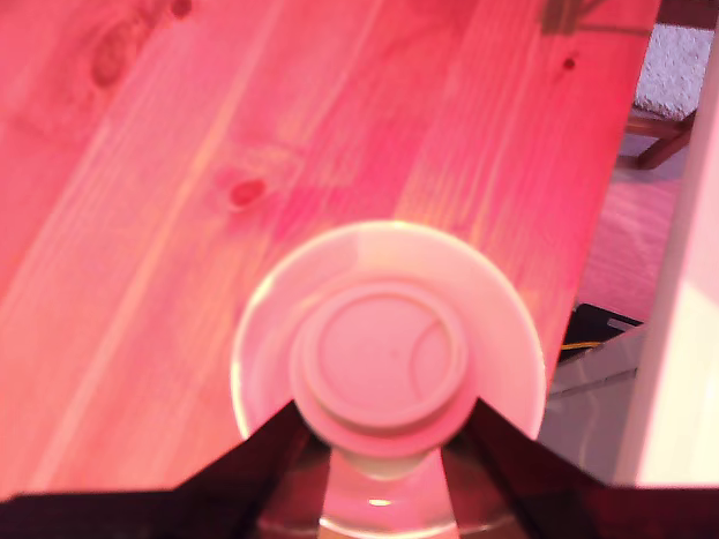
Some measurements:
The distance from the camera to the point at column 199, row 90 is 243mm.
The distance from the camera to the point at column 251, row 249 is 226mm.
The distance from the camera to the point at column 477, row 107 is 245mm.
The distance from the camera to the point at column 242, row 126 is 239mm.
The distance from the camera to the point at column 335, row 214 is 231mm.
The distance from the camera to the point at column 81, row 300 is 219mm.
